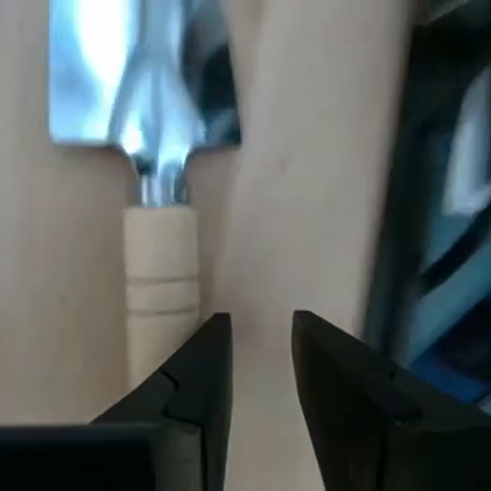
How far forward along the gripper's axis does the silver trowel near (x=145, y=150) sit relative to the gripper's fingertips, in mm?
Approximately 11 mm.

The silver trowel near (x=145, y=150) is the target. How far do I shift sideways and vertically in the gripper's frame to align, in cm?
It's 2.7 cm left and 4.2 cm up.

